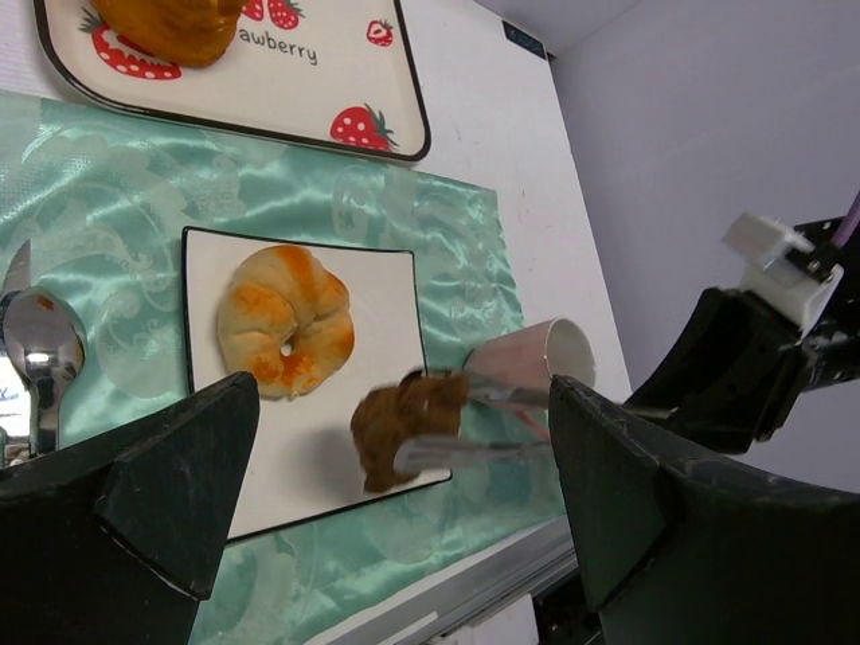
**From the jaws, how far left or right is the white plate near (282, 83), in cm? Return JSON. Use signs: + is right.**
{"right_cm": -12.1}

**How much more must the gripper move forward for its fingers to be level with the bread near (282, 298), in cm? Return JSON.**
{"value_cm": 16.4}

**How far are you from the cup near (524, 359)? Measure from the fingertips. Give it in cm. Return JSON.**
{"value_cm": 34.6}

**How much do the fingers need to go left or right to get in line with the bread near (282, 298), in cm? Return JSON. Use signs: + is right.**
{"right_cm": -9.0}

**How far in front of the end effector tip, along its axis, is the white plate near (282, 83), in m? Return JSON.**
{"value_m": 0.386}

